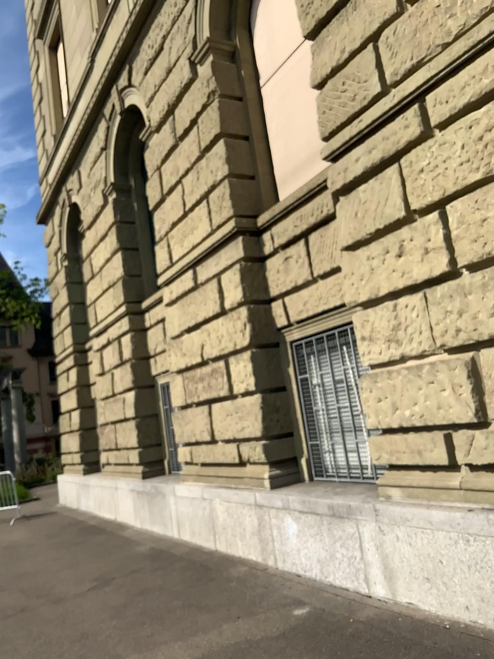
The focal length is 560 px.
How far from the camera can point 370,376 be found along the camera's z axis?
449 centimetres

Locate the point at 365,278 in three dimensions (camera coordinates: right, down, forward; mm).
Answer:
(963, -357, 4477)

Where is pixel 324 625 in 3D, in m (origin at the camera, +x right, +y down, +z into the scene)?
(0.55, 2.14, 3.93)

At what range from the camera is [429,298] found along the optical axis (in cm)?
395

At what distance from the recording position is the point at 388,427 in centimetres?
427

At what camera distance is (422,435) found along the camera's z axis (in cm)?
400

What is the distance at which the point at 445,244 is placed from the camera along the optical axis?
3797mm

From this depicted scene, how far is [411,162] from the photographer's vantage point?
4047mm

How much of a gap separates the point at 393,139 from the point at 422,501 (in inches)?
106

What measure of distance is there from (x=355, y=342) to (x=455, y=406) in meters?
1.10

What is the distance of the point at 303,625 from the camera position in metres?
3.98

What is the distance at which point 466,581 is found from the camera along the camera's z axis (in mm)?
3475

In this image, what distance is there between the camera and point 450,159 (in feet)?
12.3

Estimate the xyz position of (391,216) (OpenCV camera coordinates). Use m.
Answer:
(1.11, -0.81, 4.23)
